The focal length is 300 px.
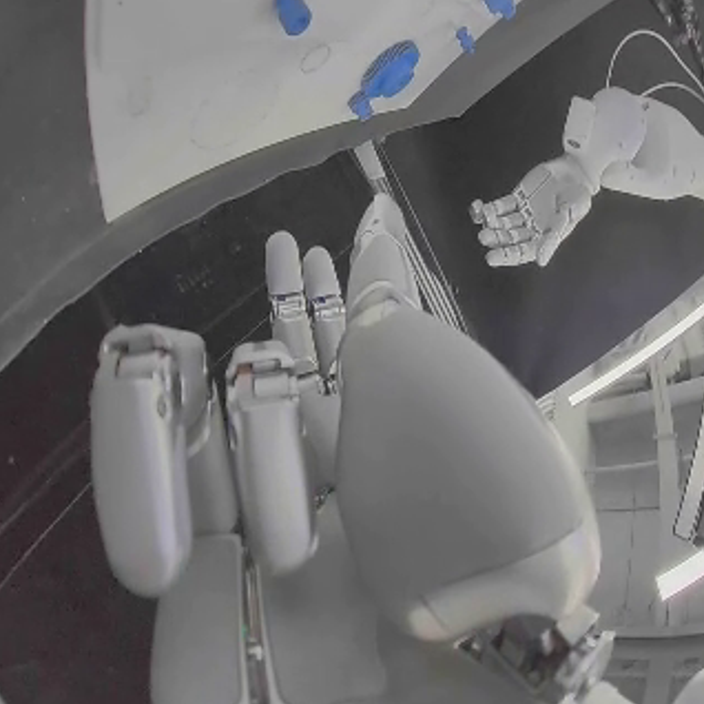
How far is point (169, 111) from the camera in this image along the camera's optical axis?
12.9cm

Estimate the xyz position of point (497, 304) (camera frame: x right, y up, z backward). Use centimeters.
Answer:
(54.0, 13.7, -101.9)

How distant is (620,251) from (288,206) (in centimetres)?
104.0

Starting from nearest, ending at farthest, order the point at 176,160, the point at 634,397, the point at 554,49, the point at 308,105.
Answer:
the point at 176,160
the point at 308,105
the point at 554,49
the point at 634,397

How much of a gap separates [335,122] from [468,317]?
3.142ft

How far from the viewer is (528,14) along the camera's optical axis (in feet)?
0.814

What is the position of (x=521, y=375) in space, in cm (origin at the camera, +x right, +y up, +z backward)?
(69.4, -9.2, -110.2)

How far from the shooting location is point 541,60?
525 millimetres

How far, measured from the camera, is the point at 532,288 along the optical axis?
91.1 centimetres

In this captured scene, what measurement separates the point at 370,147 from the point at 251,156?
872mm

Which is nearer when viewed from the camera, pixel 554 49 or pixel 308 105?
pixel 308 105

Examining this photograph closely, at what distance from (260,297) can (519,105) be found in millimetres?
857

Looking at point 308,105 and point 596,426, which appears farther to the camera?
point 596,426

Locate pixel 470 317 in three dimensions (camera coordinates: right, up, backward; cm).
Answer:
(46.5, 10.4, -110.8)

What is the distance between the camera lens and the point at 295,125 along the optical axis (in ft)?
0.800

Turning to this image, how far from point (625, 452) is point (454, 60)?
294.1cm

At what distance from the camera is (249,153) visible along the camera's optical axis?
24.3 centimetres

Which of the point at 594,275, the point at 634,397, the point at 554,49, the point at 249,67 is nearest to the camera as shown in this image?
the point at 249,67

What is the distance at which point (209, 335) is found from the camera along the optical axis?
75.3 cm

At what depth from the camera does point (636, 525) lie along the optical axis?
151.7 cm

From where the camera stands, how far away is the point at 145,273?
0.624 m

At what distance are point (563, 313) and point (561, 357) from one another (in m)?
0.165

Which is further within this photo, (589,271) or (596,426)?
(596,426)
